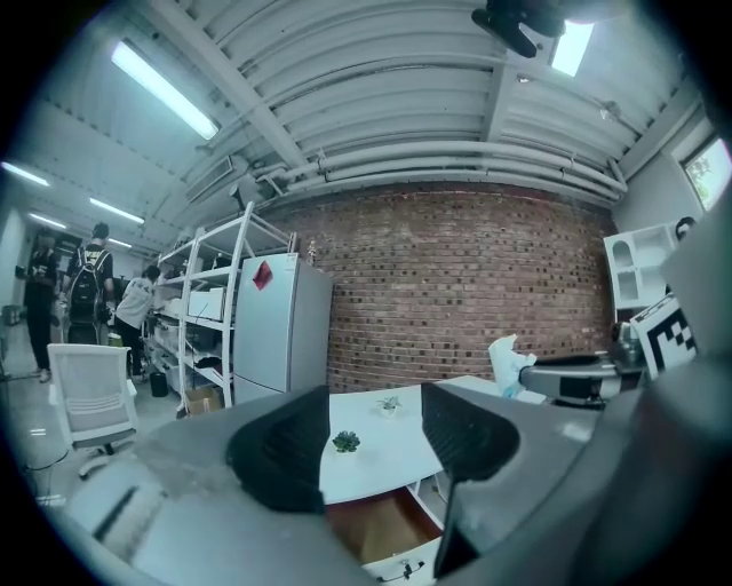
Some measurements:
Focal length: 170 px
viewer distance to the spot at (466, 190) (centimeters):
132
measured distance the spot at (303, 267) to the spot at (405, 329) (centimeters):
86
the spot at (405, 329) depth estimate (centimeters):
131
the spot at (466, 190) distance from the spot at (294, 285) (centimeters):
165
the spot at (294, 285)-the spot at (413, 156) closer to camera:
spot at (294, 285)
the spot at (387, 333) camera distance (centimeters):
134
